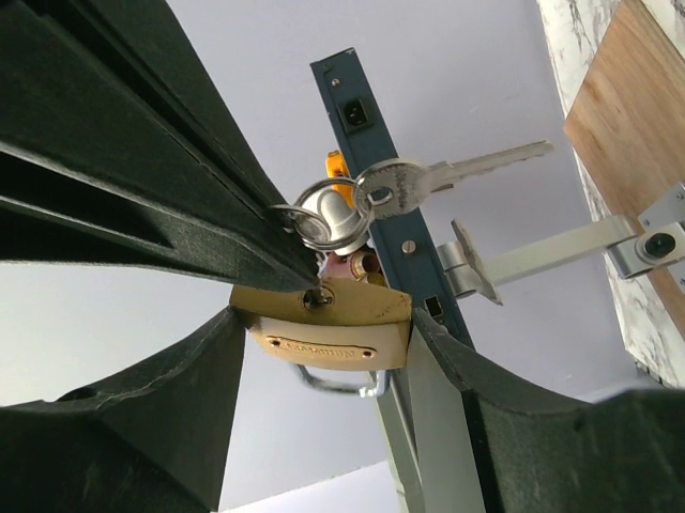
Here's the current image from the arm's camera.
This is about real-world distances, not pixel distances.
the point at (447, 151) / the point at (478, 260) distance:
26.8 centimeters.
depth gap the point at (478, 260) vs the point at (415, 291):
11.6 centimeters.
deeper of the point at (383, 94) and the point at (191, 149):
The point at (383, 94).
more remote of the point at (447, 151) and the point at (151, 165):
The point at (447, 151).
